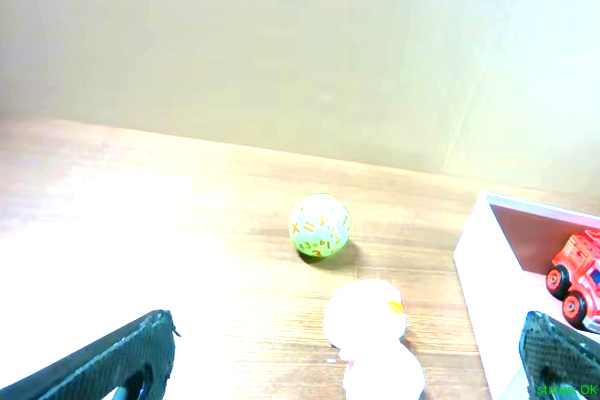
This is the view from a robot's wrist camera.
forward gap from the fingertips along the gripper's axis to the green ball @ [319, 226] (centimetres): 23.5
